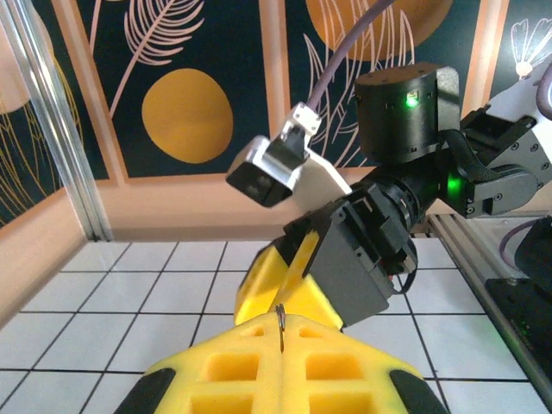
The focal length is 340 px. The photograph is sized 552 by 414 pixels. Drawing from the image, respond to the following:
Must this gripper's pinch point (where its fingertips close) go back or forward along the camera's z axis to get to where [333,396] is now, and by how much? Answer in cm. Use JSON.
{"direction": "back", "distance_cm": 3.5}

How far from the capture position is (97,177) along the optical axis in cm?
72.4

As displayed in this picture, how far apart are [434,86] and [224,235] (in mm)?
594

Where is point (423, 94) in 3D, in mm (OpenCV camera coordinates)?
(103, -80, 236)

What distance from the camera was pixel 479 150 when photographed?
27.6 cm

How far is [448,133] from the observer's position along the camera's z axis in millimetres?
258

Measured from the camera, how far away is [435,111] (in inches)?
9.73

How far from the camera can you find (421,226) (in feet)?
2.276

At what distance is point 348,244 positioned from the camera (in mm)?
195

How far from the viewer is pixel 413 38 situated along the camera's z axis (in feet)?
1.850

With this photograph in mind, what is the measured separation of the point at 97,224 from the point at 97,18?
16.29 inches

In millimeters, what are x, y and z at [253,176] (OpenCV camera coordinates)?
(-14, -22, 230)

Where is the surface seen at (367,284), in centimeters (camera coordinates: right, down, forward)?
(5.3, 4.3, 19.3)

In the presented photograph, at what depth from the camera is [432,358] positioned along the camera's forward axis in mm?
410

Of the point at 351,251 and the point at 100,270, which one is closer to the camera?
the point at 351,251

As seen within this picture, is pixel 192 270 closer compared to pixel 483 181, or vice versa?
pixel 483 181

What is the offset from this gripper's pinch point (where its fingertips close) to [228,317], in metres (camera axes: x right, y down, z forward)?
(-0.069, 0.124, 0.401)

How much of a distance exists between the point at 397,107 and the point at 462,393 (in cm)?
32.6

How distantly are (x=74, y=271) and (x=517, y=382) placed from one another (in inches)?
27.03

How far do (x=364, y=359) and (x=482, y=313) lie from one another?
1.619ft

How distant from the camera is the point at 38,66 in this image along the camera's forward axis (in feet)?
1.981

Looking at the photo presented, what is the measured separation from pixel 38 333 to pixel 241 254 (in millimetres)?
329

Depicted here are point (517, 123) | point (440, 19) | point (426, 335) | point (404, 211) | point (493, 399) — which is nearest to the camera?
point (404, 211)

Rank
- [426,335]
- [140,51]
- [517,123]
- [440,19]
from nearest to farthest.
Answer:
[517,123] → [426,335] → [440,19] → [140,51]

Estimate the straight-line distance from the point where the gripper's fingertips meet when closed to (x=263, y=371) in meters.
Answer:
0.030

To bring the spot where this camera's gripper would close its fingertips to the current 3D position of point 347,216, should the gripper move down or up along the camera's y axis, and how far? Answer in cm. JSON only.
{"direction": "up", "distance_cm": 2.9}

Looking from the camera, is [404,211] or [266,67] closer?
[404,211]
